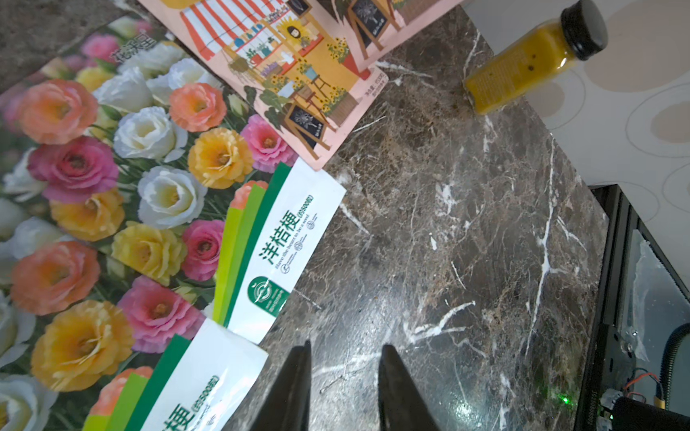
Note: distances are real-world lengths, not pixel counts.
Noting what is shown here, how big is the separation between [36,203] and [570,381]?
0.471 m

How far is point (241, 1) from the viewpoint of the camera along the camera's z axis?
0.633 feet

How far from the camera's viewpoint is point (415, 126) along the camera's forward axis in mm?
255

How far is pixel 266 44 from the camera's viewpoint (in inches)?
7.79

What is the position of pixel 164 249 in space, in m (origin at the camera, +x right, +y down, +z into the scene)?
(-0.100, 0.018, 0.151)

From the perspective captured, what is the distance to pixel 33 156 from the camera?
0.132 meters

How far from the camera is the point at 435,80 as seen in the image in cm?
27.7

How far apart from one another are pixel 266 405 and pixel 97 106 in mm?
172

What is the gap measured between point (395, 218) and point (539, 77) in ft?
0.572

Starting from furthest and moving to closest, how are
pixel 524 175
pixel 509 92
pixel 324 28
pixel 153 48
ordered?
pixel 524 175, pixel 509 92, pixel 324 28, pixel 153 48

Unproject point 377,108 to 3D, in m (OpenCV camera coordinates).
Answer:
(0.029, -0.089, 0.238)

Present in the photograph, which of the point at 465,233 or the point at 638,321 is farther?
the point at 638,321

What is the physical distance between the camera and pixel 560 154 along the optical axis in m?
0.371

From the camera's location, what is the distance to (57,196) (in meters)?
0.133

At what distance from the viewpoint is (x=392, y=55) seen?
10.04 inches

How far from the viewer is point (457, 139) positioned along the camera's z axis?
10.98 inches

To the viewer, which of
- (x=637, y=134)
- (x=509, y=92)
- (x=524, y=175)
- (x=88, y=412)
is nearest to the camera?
(x=88, y=412)

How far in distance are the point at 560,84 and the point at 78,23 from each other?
20.45 inches

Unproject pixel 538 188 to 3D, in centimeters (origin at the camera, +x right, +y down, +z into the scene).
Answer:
(23.7, -3.1, 33.4)

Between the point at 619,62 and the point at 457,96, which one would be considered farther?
the point at 619,62

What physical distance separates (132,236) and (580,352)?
449mm

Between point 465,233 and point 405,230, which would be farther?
point 465,233

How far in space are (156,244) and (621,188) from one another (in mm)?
624
